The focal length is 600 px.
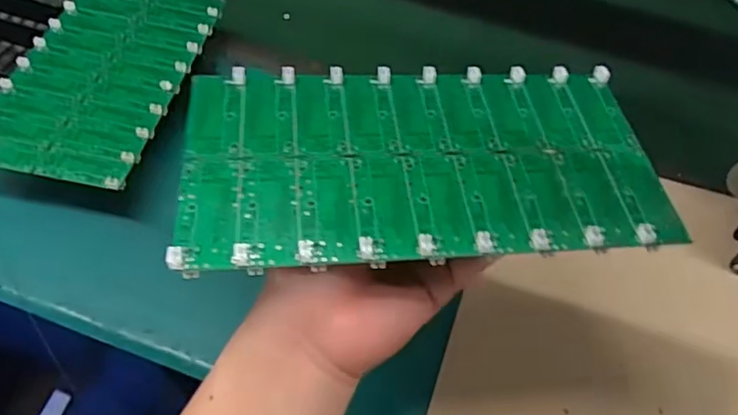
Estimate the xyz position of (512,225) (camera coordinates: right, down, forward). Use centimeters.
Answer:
(7.1, 0.9, 29.4)

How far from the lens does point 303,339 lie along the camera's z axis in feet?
0.924

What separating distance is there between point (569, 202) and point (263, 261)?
15.7cm

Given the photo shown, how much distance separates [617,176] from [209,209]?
21.2cm

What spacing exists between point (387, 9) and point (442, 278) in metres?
0.449

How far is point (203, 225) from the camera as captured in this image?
28.3cm

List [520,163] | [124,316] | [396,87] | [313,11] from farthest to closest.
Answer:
[313,11] > [124,316] > [396,87] > [520,163]

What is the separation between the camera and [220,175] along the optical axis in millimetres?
305

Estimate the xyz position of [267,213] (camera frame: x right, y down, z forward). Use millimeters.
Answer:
(-48, 3, 291)

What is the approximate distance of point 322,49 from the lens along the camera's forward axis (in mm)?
688

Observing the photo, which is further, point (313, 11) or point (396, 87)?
point (313, 11)

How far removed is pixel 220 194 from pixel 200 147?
3.5cm

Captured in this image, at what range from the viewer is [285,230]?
284 millimetres

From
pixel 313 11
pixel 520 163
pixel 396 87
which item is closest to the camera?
pixel 520 163

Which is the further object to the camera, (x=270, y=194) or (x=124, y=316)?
(x=124, y=316)

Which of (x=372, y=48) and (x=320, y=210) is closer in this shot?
(x=320, y=210)

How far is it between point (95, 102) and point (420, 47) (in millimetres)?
337

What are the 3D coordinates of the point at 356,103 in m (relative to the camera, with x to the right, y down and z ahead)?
(-0.007, -0.059, 0.347)

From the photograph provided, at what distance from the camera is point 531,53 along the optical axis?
67.1cm

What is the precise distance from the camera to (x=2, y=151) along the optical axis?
1.604 ft

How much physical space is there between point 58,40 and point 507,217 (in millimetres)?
462

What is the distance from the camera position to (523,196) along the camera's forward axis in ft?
1.009

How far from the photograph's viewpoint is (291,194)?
29.9cm
